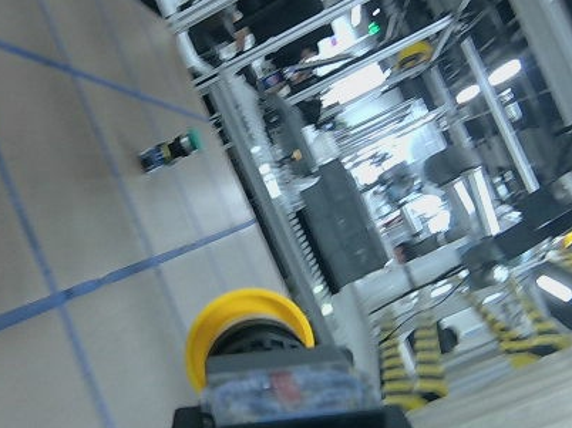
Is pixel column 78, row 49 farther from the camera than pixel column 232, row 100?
no
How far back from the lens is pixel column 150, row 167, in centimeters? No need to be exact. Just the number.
86
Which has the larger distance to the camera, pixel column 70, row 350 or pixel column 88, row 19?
pixel column 88, row 19
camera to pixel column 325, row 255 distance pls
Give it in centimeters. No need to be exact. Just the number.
206
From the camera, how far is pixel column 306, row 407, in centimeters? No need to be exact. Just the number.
13
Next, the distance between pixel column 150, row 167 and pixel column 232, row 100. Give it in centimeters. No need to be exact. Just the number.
117
